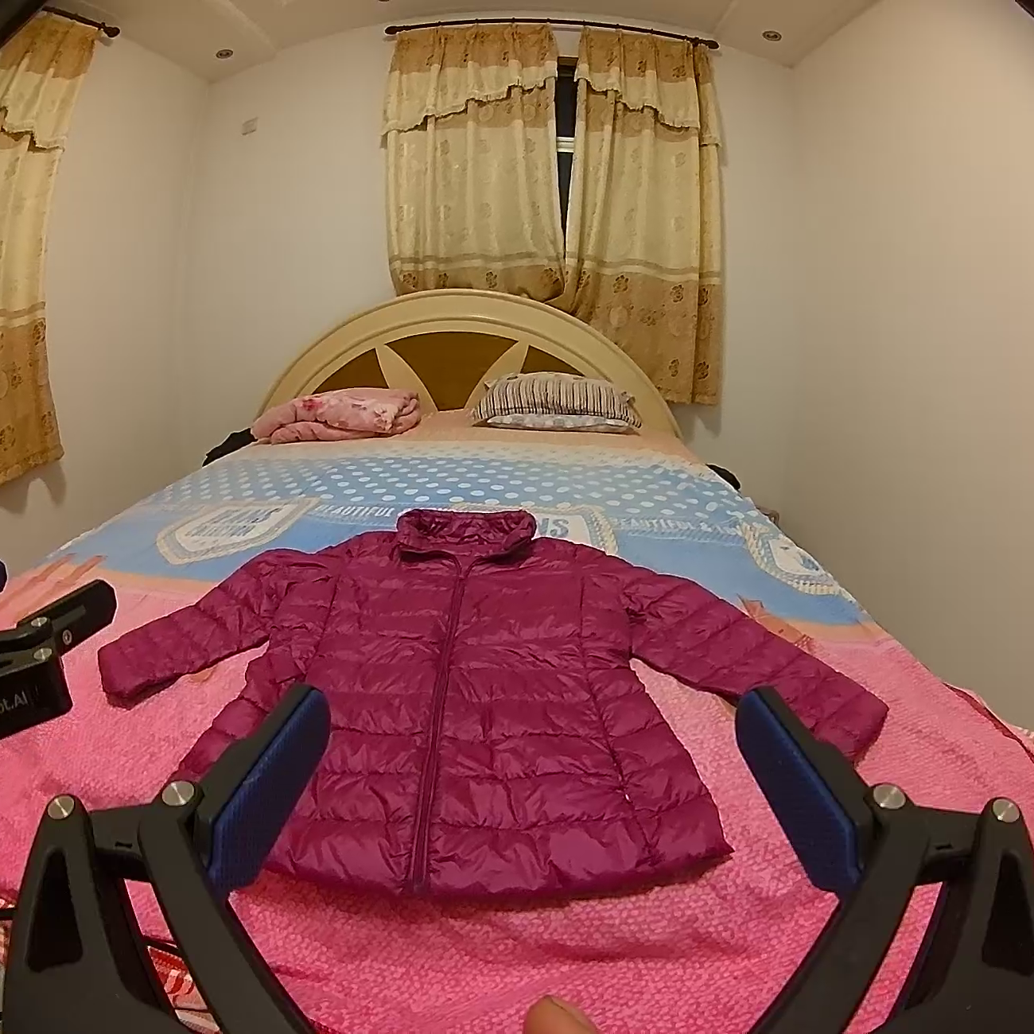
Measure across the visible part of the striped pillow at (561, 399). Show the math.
Physical size ≈ 56.7 cm
Opposite edges: (482, 397), (633, 401)
Size in the image = √((633 - 482)² + (401 - 397)²) = 151 px
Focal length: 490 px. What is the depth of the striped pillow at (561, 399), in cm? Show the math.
Distance = focal length · physical size / size in the image = 490 · 56.7 / 151 = 184.0 cm
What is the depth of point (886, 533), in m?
1.37
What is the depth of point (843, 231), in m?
1.31
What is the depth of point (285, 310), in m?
1.88
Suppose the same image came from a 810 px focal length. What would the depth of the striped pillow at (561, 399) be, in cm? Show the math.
Distance = focal length · physical size / size in the image = 810 · 56.7 / 151 = 304.2 cm
